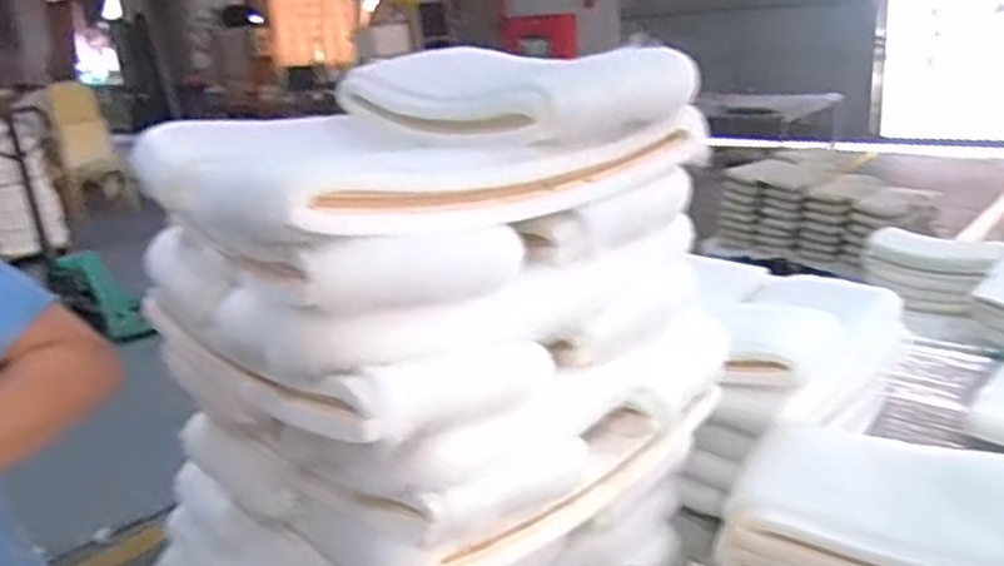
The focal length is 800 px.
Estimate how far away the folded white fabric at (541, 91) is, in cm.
85.9
